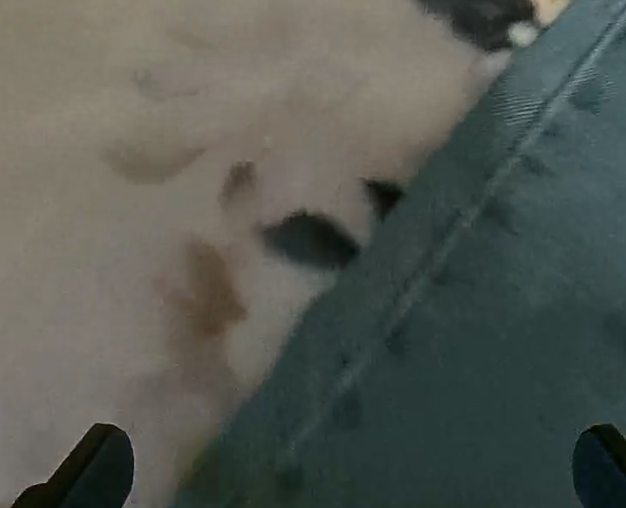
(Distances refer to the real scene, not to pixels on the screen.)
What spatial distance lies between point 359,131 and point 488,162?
3.6 cm

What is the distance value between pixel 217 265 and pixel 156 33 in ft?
0.226

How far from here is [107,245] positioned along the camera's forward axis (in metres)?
0.136

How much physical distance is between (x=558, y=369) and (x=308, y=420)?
0.071 meters

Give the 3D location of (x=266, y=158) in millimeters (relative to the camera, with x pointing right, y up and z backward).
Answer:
(-12, 25, -138)

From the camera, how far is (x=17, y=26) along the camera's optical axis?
0.447 feet

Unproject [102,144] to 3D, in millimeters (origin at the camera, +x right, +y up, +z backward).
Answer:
(-59, 30, -137)

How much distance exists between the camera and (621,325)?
0.135 m

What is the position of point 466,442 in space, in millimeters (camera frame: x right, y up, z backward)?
(41, -51, -132)

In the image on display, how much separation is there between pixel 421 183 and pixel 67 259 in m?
0.099

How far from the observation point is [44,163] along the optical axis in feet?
0.446

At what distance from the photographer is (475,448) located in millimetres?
132

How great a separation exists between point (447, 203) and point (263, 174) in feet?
0.161

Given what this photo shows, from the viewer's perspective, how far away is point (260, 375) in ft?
0.445

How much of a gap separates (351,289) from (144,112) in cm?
7.4

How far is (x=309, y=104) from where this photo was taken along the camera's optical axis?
0.139 metres

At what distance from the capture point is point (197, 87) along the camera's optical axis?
0.138 metres

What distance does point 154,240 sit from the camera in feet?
0.448
